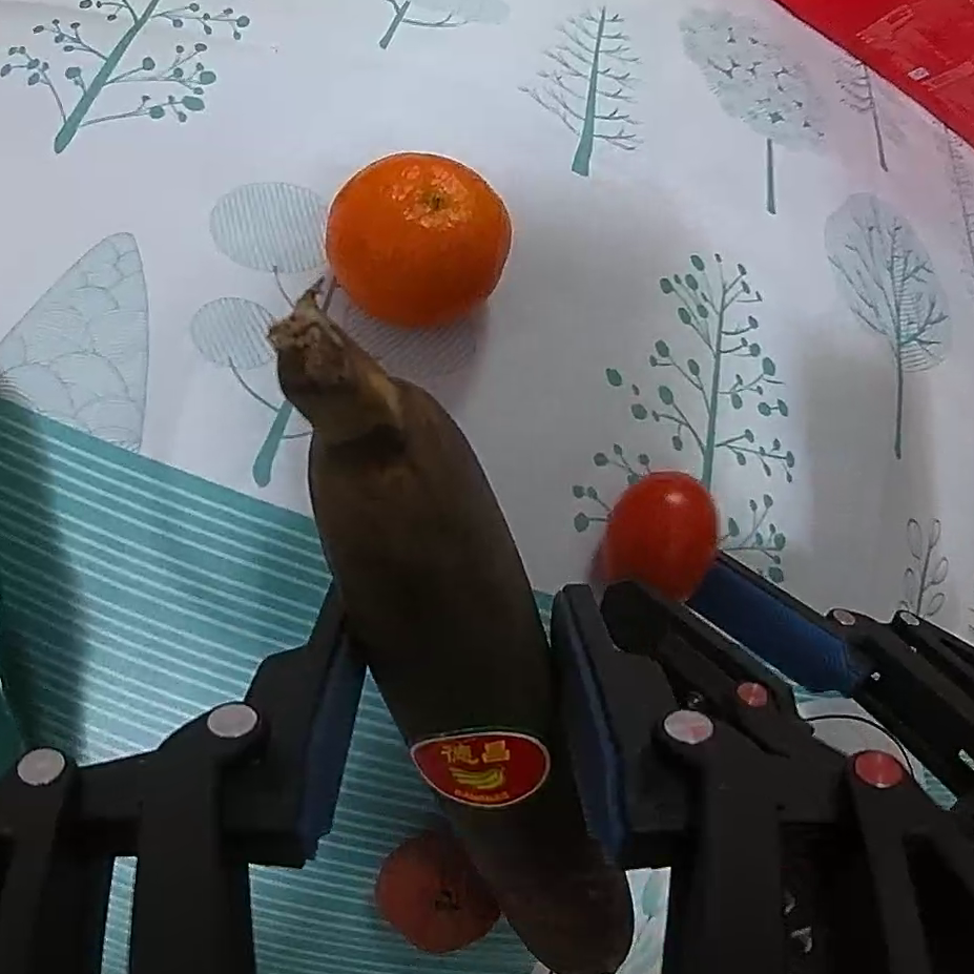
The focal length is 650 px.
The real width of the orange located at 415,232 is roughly 4.5 cm.
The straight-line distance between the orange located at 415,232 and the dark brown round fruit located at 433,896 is 15.7 cm.
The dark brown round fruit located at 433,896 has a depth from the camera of 12.6 cm.
